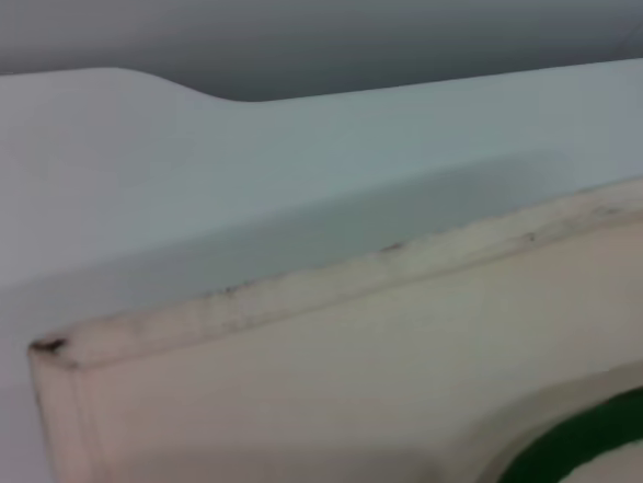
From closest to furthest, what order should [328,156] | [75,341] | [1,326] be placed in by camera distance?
[75,341], [1,326], [328,156]

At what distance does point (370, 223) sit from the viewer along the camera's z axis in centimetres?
27.7

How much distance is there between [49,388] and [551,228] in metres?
0.150

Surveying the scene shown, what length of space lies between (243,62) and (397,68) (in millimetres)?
84

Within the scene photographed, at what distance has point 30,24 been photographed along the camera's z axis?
23.1 centimetres

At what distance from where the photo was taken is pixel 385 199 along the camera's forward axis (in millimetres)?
284

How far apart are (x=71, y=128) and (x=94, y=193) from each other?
1.12 inches

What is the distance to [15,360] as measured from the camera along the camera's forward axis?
0.218 m

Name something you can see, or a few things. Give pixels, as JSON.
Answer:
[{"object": "bag", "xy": [307, 412]}, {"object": "green handle", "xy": [575, 452]}]

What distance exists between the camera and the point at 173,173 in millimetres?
262

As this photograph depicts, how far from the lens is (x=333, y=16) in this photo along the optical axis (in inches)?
11.06

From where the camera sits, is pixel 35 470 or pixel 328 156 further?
pixel 328 156

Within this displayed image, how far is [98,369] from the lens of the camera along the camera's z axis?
0.585 ft

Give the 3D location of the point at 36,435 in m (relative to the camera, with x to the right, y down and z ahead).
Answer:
(-0.089, 0.061, 0.211)

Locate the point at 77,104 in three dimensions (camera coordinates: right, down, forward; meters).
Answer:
(-0.094, -0.053, 0.261)

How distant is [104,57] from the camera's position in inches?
10.06

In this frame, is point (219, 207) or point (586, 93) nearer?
point (219, 207)

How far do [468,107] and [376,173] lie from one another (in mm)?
64
